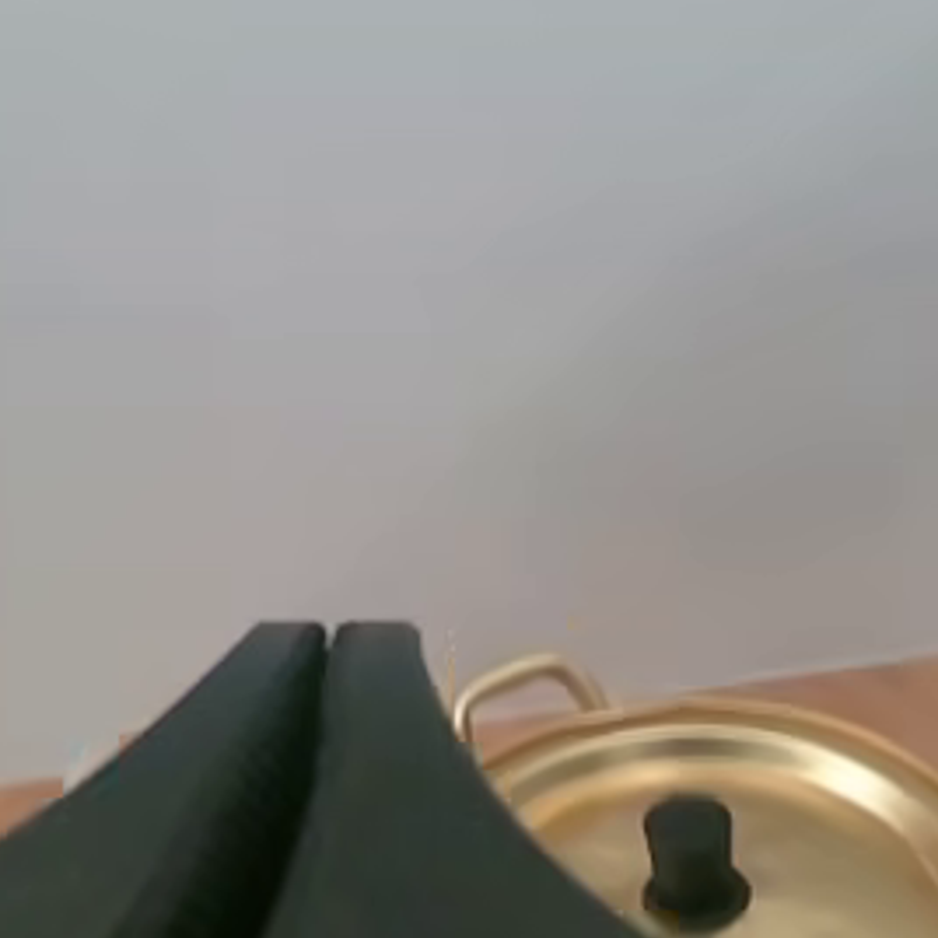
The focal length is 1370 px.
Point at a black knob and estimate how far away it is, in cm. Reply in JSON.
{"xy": [701, 890], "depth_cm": 34.1}
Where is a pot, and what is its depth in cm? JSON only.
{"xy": [792, 855], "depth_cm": 36.5}
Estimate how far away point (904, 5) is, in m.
0.479
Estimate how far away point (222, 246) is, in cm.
49.0
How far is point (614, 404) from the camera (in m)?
0.525
